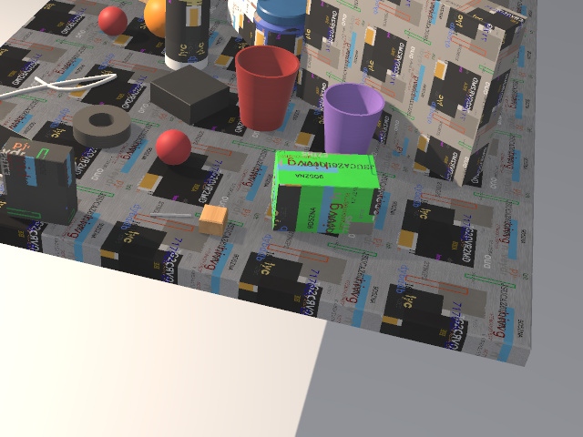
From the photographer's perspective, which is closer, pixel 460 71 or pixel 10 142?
pixel 10 142

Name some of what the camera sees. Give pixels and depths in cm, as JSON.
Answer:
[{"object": "block", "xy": [213, 220], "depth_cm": 96.5}, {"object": "cup", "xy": [261, 91], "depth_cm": 109.7}, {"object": "box", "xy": [189, 94], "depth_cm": 113.9}]

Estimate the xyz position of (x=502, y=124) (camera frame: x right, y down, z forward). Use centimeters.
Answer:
(29.4, -13.1, 122.0)

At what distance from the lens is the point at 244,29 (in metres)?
1.322

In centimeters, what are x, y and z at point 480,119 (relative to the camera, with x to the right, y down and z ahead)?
(22.3, -11.6, 103.1)

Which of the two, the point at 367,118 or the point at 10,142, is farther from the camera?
the point at 367,118

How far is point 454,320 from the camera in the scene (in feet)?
2.992

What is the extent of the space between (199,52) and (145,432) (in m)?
0.692

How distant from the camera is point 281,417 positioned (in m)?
1.588

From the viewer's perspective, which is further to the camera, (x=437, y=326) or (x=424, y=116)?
(x=424, y=116)

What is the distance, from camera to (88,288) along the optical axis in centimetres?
179.1

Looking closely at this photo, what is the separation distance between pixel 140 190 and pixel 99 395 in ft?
2.243

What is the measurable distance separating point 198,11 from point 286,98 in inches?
7.36

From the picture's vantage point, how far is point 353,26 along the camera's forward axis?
1.097 meters

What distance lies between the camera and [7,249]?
1854 millimetres

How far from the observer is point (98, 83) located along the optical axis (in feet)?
3.900

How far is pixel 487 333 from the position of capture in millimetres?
901

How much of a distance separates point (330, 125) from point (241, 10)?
1.083 feet
